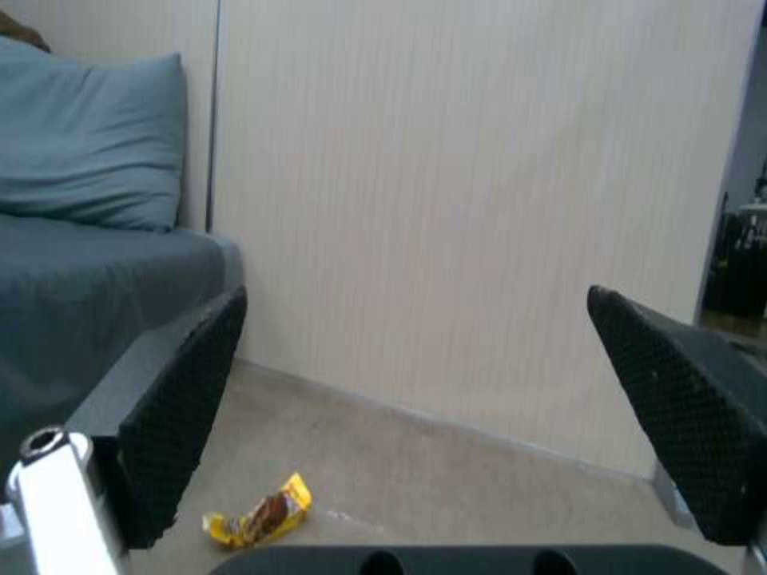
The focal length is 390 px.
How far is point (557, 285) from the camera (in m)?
0.974
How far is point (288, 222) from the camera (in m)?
1.145
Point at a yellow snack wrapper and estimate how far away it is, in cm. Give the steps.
Pixel: (280, 512)
Edge pixels: (213, 539), (310, 494)
Size in the image = √((310 − 213)² + (539 − 494)²) = 107 px
Actual size ≈ 17.1 cm
Distance = focal length × actual size ÷ size in the image = 390 × 17.1 ÷ 107 = 62.3 cm
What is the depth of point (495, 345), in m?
1.039
